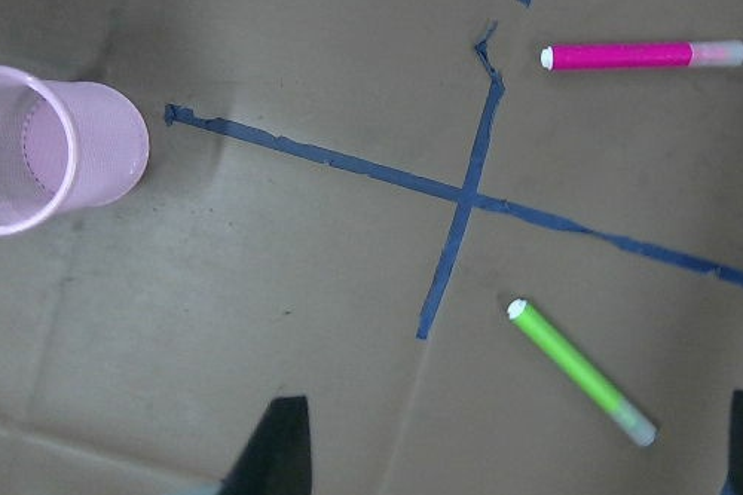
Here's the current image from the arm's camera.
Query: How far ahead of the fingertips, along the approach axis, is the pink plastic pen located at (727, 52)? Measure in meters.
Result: 0.307
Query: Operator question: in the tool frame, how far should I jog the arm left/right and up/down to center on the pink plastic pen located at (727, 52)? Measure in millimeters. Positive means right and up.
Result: 161, 102
